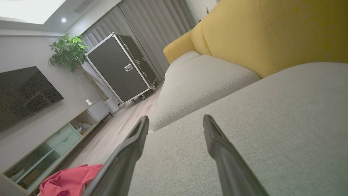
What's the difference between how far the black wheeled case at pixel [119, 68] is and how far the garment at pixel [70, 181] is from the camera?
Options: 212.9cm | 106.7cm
212.9cm

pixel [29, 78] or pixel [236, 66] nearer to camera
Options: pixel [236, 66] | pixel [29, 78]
pixel [236, 66]

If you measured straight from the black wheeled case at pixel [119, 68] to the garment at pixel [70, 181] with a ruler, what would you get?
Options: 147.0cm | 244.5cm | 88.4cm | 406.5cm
244.5cm

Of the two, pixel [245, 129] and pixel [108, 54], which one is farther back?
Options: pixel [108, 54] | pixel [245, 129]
pixel [108, 54]

